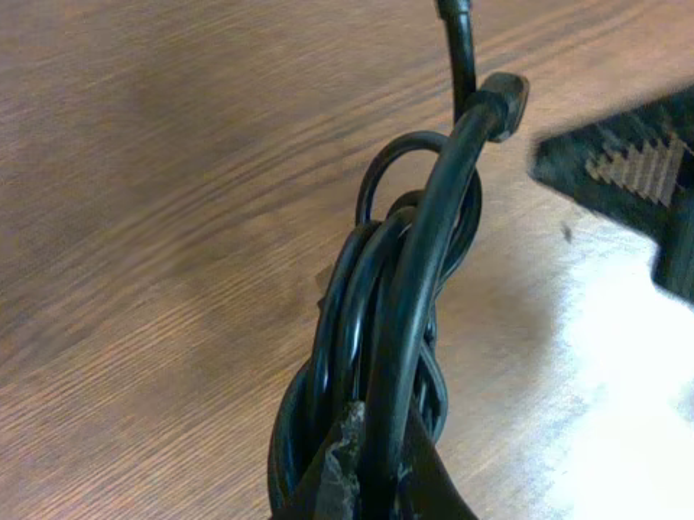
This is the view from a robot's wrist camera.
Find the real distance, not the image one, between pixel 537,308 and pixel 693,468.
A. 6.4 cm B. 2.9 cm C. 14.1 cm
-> C
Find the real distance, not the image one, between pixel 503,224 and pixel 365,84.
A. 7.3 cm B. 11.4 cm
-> B
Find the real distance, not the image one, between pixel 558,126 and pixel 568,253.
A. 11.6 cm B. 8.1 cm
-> B
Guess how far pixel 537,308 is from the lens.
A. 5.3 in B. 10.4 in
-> B
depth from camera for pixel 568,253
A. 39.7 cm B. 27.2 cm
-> B
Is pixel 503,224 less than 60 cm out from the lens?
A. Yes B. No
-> A
